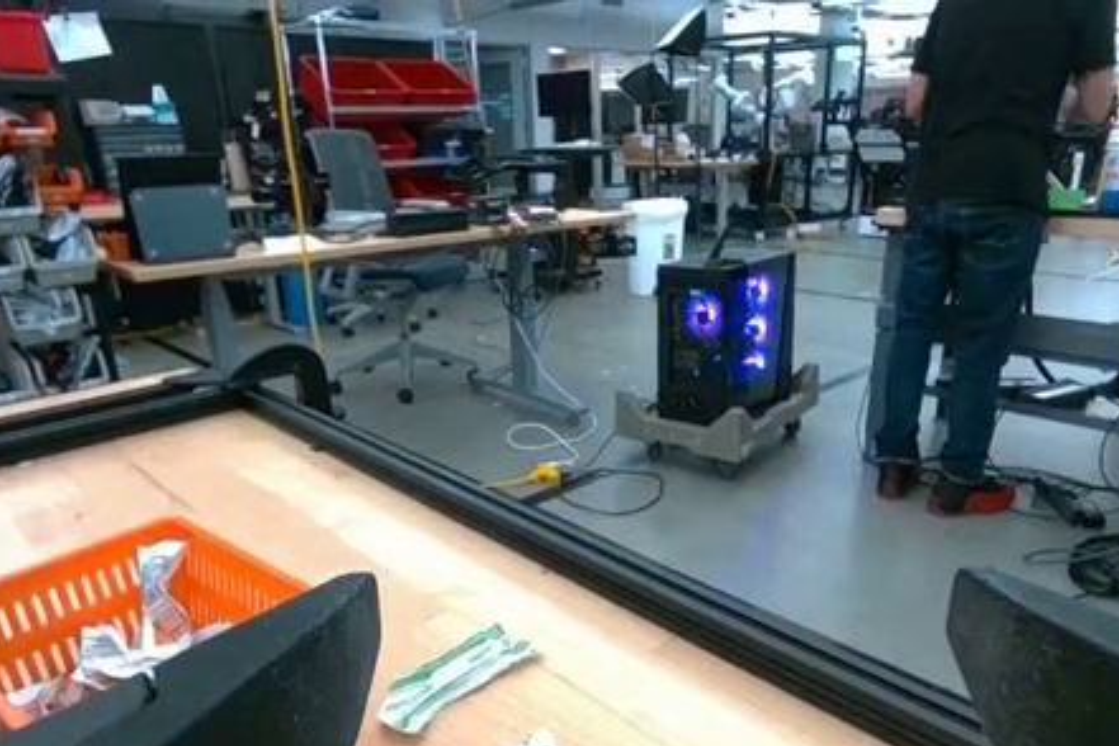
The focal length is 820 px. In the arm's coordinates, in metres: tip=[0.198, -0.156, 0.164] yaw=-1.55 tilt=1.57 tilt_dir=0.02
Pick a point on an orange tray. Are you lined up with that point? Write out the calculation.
Orange tray: at (11, 622)
Going straight down, the gripper lands: below the image
Gap right in the image: about -0.267 m
Gap up in the image: about 0.214 m
Image right, in the arm's axes = (cos(yaw), sin(yaw)) = (cos(-1.55), sin(-1.55)) = (0.021, -1.000)
Image up, in the arm's axes = (-sin(yaw), cos(yaw)) = (1.000, 0.021)
Move = gap right * image right + gap up * image up = -0.267 * (0.021, -1.000) + 0.214 * (1.000, 0.021) = (0.208, 0.271) m
New position = tip + move = (0.198, -0.156) + (0.208, 0.271) = (0.406, 0.115) m
Length of the move = sqrt(0.208^2 + 0.271^2) = 0.342 m
Lined up (within 0.02 m)? 0.342 >= 0.02, so no
